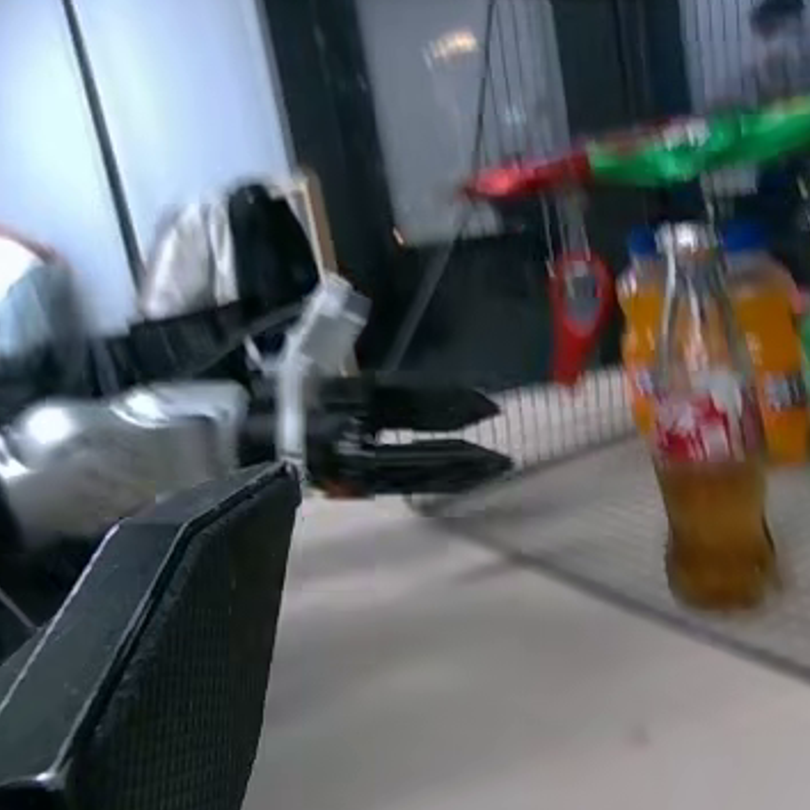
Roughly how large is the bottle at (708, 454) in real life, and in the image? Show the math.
Actual size: about 17.3 cm
Edge pixels: (686, 225), (724, 610)
Apparent size = sqrt((724 - 686)^2 + (610 - 225)^2) = 387 px
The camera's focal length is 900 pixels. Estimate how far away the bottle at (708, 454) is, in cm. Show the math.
Distance = focal length * actual size / apparent size = 900 * 17.3 / 387 = 40.2 cm
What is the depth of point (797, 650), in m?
0.37
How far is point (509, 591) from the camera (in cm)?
46.7
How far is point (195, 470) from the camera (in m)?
0.45
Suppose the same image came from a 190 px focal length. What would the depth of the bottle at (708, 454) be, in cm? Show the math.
Distance = focal length * actual size / apparent size = 190 * 17.3 / 387 = 8.5 cm
